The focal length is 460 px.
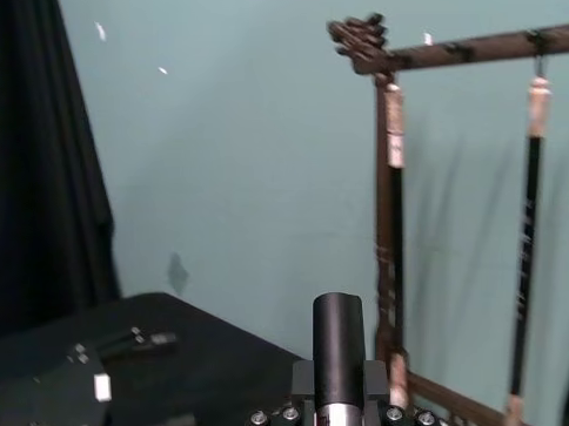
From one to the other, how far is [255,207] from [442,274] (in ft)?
0.862

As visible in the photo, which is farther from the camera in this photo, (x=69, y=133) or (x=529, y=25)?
(x=69, y=133)

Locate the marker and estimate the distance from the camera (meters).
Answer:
[335, 340], 0.163 meters

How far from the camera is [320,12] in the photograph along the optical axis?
473 millimetres

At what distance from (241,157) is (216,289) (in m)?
0.217

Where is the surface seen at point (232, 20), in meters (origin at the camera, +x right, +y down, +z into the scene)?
(-0.062, -0.230, 0.564)

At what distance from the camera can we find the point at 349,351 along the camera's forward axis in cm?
16.1

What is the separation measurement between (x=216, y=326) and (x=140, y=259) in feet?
1.014

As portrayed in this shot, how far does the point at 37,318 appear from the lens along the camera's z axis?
0.993m

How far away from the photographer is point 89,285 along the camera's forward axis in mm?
956

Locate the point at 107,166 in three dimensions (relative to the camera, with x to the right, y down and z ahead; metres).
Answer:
(-0.322, -0.085, 0.874)

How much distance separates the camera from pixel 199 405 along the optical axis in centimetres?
47.7

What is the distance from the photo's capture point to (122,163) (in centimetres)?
83.2

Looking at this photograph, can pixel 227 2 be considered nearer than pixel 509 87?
No

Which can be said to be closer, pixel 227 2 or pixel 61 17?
pixel 227 2

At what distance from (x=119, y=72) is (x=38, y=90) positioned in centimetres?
20.8

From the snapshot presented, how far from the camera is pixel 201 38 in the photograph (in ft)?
2.003

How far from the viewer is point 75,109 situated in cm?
89.5
